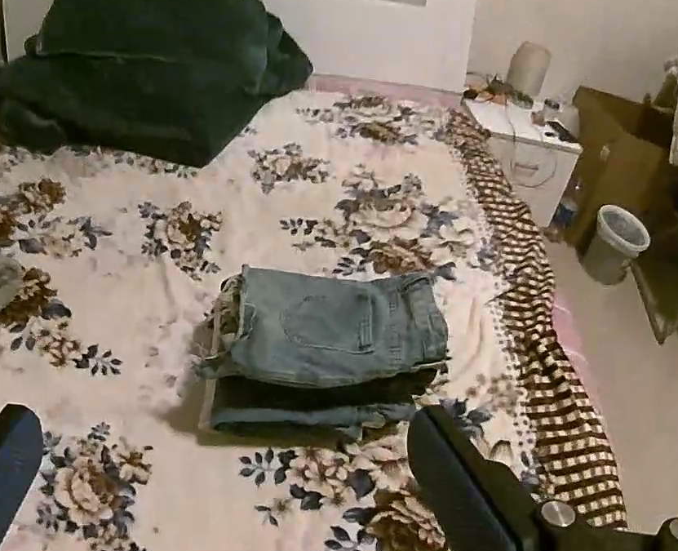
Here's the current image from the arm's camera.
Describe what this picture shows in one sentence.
A gripper is over a bed with a floral cover, where folded denim clothes are stacked near a dark green bundle of fabric, with a small white cabinet and a bin beyond.
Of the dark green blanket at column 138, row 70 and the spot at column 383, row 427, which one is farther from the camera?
the dark green blanket at column 138, row 70
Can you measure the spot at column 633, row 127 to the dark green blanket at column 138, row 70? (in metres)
2.16 m
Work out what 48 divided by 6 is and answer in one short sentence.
48 divided by 6 is 8.
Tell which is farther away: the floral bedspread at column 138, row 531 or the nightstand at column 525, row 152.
the nightstand
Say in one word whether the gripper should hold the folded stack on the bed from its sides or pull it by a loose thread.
Sides
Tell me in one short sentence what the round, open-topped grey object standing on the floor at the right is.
It looks like a small waste bin.
